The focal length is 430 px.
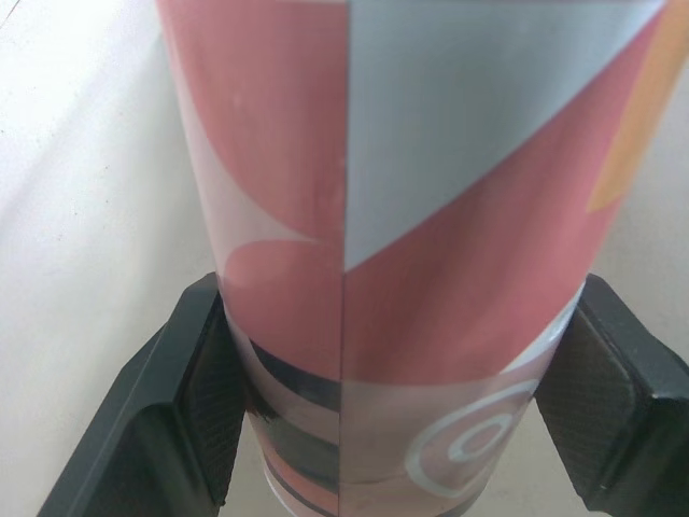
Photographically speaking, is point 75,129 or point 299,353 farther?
point 75,129

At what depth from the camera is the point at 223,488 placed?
2.72 inches

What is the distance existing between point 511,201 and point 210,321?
47 mm

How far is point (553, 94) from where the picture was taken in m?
0.045

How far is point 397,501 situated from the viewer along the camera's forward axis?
0.068 meters

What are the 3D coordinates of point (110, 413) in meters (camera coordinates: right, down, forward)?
(-0.032, 0.022, 0.057)

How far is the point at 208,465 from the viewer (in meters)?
0.063

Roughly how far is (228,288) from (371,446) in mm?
30

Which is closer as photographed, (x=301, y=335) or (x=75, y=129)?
(x=301, y=335)

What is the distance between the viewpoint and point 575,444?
6.8 centimetres

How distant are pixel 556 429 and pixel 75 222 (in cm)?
19.3

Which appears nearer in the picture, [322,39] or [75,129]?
[322,39]

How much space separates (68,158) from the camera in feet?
0.667

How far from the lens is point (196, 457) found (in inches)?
2.40

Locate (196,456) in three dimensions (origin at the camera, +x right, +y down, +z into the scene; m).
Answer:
(-0.022, 0.029, 0.061)

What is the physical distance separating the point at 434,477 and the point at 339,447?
17 millimetres

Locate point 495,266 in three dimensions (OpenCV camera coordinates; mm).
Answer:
(19, 2, 56)

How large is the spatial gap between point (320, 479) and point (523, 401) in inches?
1.39

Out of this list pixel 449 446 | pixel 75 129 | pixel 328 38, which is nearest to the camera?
pixel 328 38

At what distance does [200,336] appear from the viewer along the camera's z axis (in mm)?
63

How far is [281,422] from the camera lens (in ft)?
0.214

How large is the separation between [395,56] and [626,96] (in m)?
0.029

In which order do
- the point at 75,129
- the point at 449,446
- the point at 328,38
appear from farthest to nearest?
the point at 75,129 > the point at 449,446 > the point at 328,38
